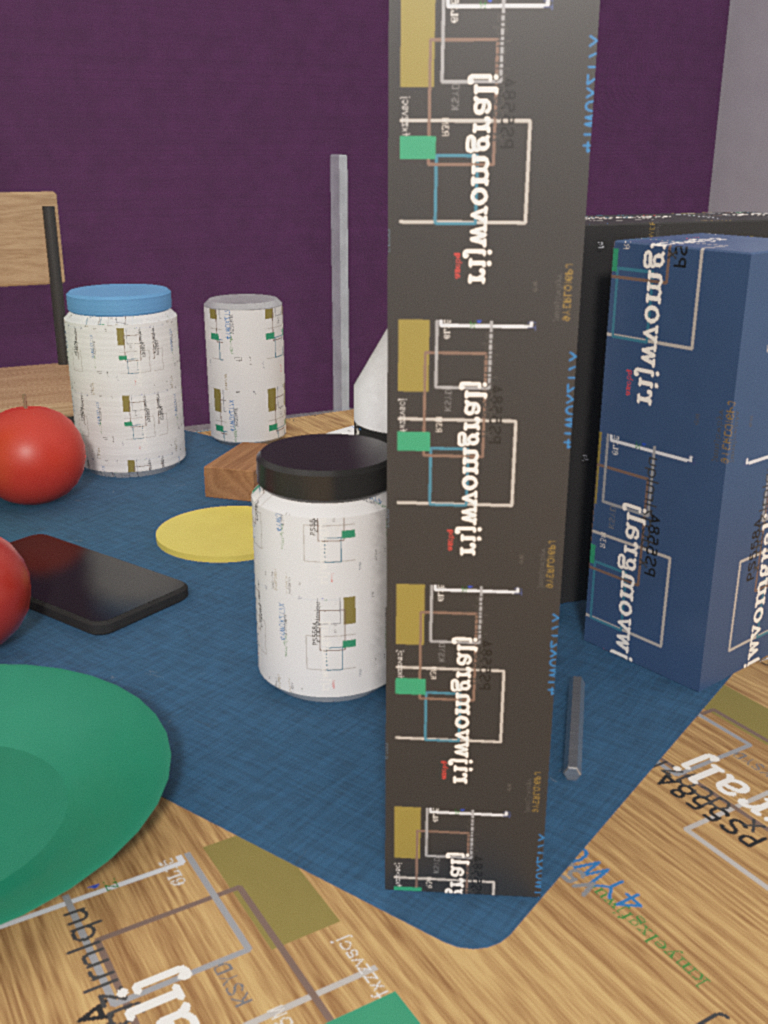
| nearest to cam (the point at (496,373)|the phone at (92,586)) | point at (496,373) |
| nearest to cam (the jar at (321,565)|the point at (118,364)) | jar at (321,565) |
| nearest to cam (the coaster at (209,535)|the point at (260,715)) | point at (260,715) |
| nearest to cam (the point at (211,472)|the point at (240,110)) | point at (211,472) |
| nearest to cam (the point at (108,789)|the point at (207,515)) | point at (108,789) |
| range the coaster at (209,535) to the point at (207,515) (mm) | 39 |
| 3D dist the jar at (321,565) to the phone at (92,586) (mm) | 195 |
